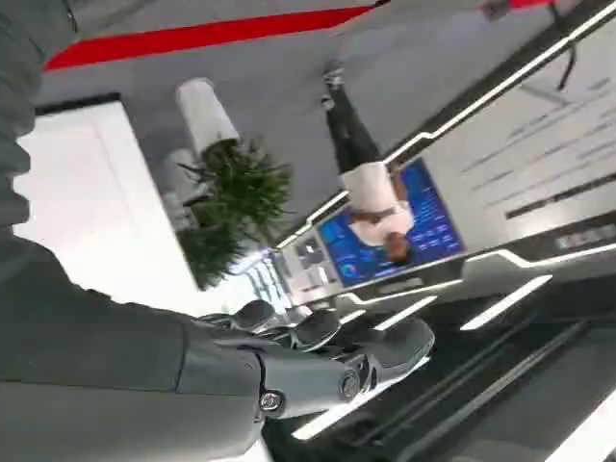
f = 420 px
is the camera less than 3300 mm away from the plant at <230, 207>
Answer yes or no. yes
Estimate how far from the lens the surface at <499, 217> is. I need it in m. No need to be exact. 4.98
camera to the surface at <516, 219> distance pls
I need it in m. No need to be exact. 4.79
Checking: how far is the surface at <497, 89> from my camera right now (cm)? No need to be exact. 461
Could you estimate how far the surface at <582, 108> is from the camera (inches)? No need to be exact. 156
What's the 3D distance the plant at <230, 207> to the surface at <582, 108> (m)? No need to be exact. 3.56
